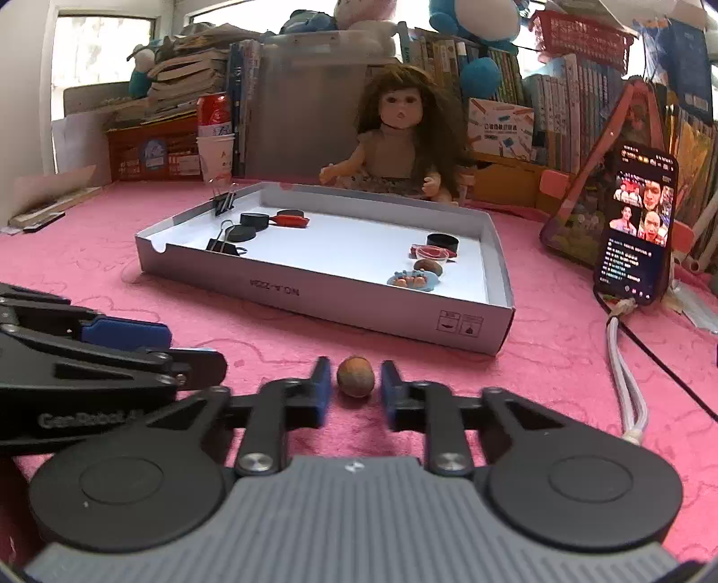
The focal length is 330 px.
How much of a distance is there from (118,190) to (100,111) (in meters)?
0.260

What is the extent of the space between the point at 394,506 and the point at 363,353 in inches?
5.88

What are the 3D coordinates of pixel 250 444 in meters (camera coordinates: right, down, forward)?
(-0.022, 0.033, 0.062)

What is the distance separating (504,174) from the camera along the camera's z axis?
506 millimetres

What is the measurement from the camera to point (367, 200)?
15.92 inches

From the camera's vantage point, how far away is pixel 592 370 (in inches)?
7.12

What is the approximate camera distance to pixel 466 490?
48mm

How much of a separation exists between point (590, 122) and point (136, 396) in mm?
694

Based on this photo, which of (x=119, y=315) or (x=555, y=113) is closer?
(x=119, y=315)

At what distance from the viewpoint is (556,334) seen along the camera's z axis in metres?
0.217

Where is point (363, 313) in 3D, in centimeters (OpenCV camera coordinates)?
(0.5, 1.7, 20.7)

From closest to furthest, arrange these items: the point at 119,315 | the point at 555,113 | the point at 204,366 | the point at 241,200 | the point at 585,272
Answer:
the point at 204,366, the point at 119,315, the point at 585,272, the point at 241,200, the point at 555,113

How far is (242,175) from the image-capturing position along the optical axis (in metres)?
0.617

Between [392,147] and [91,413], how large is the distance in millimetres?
495

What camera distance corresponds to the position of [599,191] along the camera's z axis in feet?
1.004

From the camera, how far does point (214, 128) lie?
52.4 centimetres

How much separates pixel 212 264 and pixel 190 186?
45.8 cm

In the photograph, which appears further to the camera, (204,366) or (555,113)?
(555,113)

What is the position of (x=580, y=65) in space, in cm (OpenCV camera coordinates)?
(40.3, -39.7, 39.8)

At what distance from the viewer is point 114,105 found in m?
0.566

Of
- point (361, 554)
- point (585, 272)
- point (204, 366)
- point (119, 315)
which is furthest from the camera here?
point (585, 272)

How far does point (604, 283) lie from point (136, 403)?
38.1 centimetres

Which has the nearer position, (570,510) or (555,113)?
(570,510)
